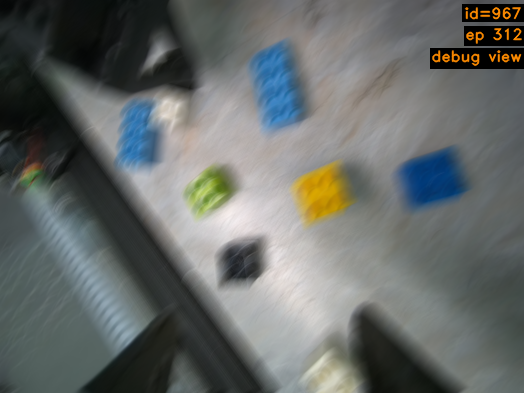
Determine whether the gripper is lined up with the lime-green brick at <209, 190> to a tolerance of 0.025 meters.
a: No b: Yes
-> a
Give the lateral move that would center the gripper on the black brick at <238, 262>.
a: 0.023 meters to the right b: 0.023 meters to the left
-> b
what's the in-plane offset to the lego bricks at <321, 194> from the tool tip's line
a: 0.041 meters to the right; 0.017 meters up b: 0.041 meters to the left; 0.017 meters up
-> a
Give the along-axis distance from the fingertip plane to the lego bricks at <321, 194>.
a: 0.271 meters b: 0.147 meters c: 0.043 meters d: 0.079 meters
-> d
